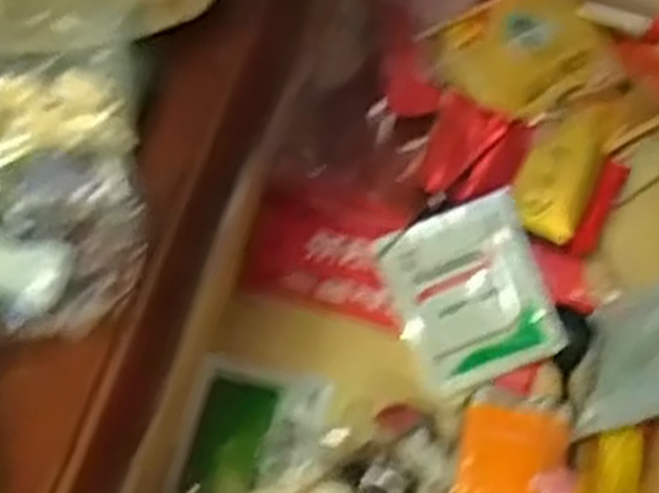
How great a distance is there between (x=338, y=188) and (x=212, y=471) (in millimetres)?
165

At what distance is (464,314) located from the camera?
0.53 meters

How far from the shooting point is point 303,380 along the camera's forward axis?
0.54m

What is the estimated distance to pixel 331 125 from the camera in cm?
59.3

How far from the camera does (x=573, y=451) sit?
494 millimetres

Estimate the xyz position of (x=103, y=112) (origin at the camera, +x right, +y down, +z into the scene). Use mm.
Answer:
(-70, -41, 335)

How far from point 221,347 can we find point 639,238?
0.23 m

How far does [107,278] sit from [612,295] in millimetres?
326

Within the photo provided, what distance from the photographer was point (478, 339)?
1.721 ft

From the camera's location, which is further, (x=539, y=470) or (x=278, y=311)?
(x=278, y=311)

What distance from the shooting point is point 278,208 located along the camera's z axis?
576mm

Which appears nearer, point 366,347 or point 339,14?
point 366,347

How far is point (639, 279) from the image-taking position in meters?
0.55

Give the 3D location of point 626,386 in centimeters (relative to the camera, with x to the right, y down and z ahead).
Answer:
(13.8, 6.5, 47.5)

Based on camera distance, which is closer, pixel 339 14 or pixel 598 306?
pixel 598 306

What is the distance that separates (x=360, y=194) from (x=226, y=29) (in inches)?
9.05

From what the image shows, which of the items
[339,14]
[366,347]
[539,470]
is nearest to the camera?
[539,470]

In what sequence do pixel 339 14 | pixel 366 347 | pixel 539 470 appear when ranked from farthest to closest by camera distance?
pixel 339 14 > pixel 366 347 > pixel 539 470

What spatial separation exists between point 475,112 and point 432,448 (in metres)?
0.17

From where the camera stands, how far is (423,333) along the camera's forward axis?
1.739ft

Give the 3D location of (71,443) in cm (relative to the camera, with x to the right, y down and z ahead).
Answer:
(-7.9, 6.1, 32.8)

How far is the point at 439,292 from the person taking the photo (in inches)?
20.77

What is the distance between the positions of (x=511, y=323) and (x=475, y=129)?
4.06 inches
